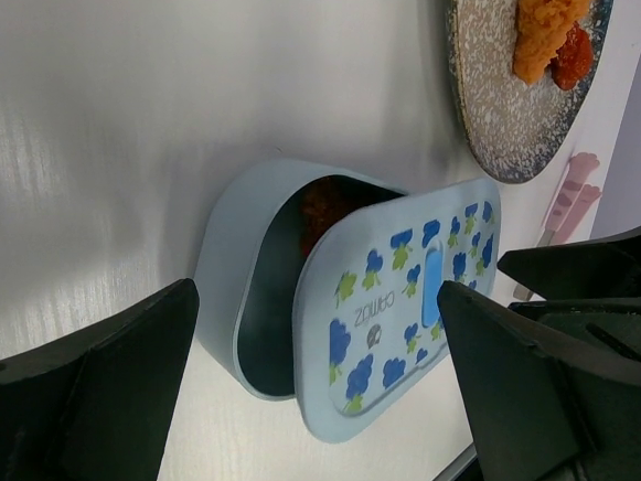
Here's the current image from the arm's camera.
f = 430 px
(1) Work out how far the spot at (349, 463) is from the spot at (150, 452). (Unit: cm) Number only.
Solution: 25.1
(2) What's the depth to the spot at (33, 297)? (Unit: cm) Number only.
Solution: 14.5
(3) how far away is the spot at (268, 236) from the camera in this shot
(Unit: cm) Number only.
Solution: 20.3
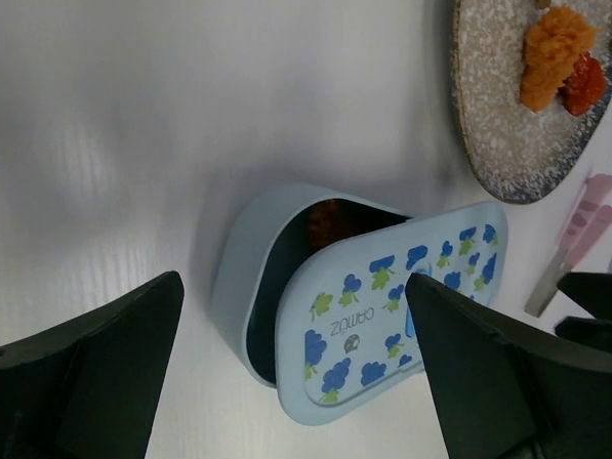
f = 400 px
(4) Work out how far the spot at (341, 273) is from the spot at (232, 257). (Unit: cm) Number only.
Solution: 5.2
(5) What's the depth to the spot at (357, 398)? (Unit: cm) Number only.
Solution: 21.5
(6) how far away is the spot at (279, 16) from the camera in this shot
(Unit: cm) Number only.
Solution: 18.7
